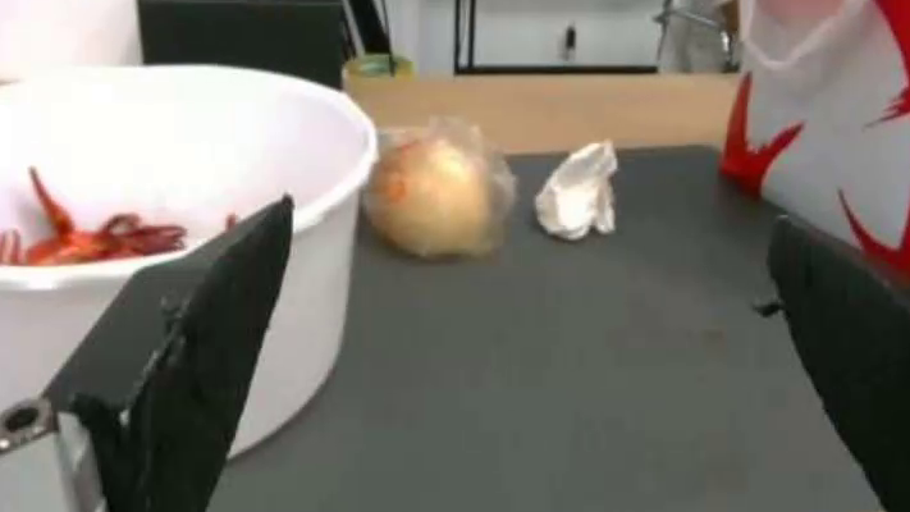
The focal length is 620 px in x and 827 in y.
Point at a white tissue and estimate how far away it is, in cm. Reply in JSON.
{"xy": [577, 195], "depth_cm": 47.7}
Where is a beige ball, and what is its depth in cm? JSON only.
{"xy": [428, 199], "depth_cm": 42.7}
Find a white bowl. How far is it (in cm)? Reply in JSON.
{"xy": [175, 144], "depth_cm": 40.7}
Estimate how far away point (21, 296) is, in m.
0.22
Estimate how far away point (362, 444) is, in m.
0.30
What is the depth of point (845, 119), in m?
0.43
